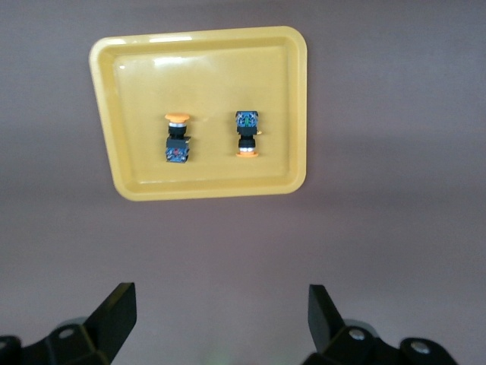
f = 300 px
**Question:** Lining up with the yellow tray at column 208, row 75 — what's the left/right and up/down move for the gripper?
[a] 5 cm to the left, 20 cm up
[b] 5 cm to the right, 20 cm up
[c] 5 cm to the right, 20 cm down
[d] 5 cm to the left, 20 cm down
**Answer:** a

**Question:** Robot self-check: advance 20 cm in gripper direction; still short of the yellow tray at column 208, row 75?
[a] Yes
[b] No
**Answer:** a

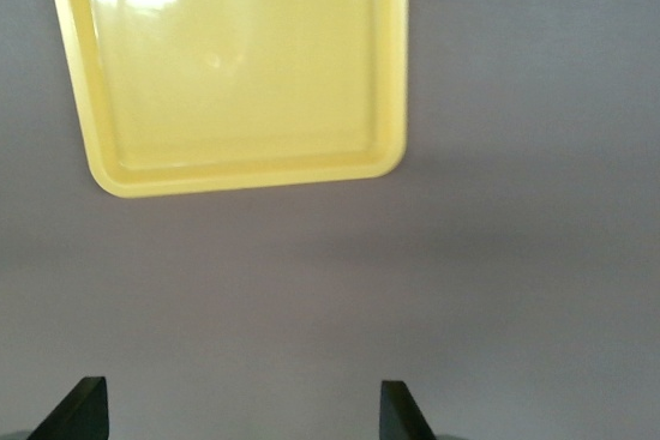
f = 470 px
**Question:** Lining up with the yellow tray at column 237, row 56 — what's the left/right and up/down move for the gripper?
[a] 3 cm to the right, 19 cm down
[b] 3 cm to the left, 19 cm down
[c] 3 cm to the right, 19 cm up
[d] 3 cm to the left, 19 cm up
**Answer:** d

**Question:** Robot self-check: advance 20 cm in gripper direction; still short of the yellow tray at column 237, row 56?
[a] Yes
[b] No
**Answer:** a

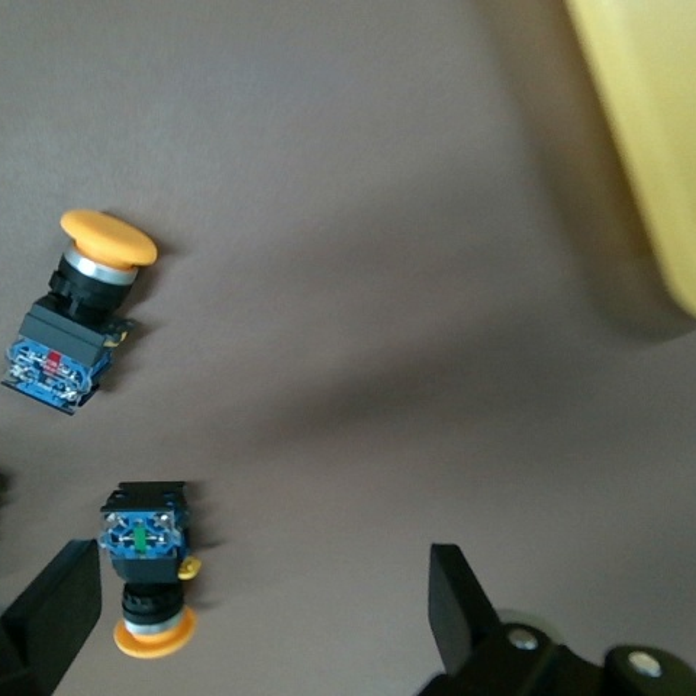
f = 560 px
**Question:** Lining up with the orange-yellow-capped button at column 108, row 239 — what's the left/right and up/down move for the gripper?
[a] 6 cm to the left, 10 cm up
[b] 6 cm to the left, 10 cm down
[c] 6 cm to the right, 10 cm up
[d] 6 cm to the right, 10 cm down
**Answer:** a

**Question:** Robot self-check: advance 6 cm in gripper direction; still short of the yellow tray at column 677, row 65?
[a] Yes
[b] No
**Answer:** a

